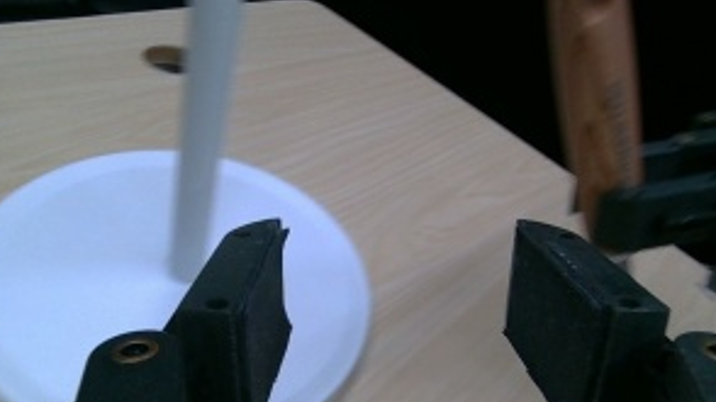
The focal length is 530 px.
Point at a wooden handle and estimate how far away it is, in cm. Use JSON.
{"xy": [590, 13], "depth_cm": 16.2}
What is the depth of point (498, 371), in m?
0.32
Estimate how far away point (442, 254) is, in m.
0.38
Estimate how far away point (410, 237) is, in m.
0.38
